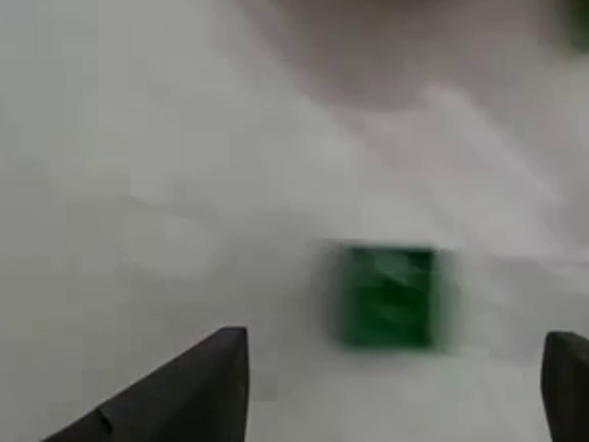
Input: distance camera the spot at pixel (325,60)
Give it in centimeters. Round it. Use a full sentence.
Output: The distance between the lens and the spot at pixel (325,60) is 22 cm.
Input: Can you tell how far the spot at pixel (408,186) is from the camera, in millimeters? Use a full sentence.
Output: In camera coordinates, the spot at pixel (408,186) has a depth of 223 mm.
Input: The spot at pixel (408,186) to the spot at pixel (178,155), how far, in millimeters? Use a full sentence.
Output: A string stretched from the spot at pixel (408,186) to the spot at pixel (178,155) would measure 77 mm.
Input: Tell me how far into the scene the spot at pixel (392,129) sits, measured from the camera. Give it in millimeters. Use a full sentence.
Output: The range from the camera to the spot at pixel (392,129) is 224 mm.
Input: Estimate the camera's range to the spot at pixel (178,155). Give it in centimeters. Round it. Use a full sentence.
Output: Along the camera's viewing axis, the spot at pixel (178,155) is 22 cm out.
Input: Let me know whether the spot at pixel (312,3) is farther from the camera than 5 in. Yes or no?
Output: Yes.
